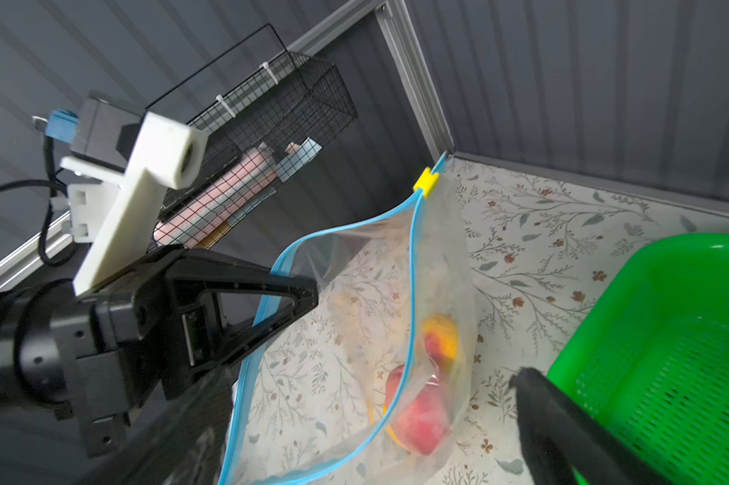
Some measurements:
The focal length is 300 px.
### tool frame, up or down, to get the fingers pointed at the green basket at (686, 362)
down

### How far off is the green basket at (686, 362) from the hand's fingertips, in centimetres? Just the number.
39.5

